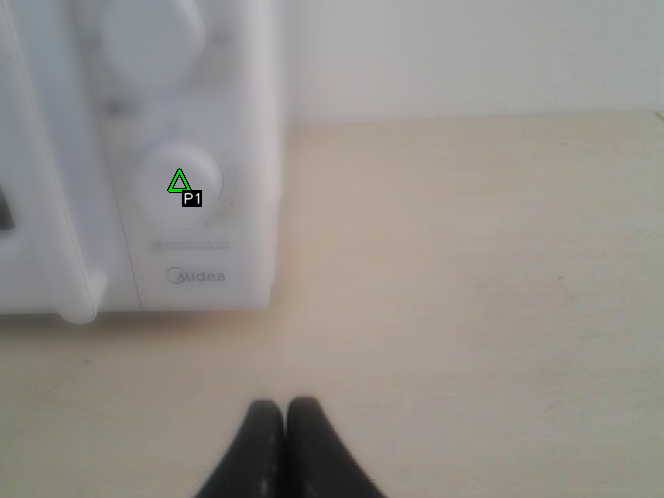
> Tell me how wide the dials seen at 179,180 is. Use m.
That'd be about 0.045m.
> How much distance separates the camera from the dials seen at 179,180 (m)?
Approximately 0.319m.
